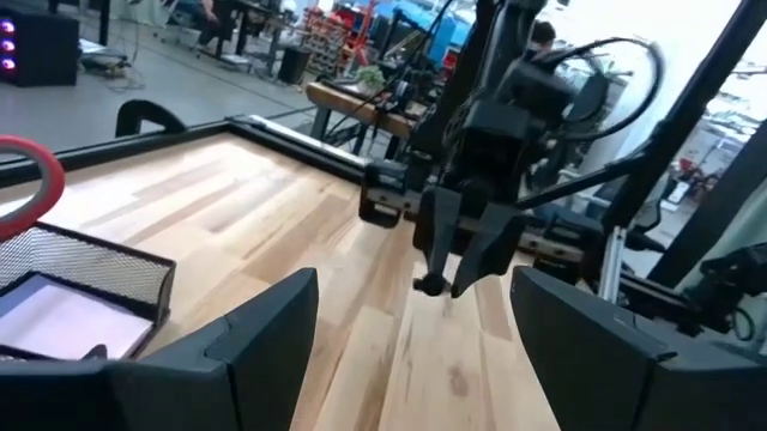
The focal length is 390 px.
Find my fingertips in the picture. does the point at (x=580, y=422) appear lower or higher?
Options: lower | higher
lower
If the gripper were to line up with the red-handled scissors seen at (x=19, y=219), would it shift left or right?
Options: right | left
left
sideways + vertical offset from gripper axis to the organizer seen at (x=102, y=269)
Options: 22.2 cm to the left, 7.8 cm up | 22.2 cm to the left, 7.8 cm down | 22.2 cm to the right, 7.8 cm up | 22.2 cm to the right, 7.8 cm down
22.2 cm to the left, 7.8 cm down
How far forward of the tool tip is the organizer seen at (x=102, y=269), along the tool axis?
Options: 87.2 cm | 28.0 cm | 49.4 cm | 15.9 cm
15.9 cm
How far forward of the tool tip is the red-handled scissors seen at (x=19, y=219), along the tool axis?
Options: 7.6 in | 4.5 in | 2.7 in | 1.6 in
2.7 in
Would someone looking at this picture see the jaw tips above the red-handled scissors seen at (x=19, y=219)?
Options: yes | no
no
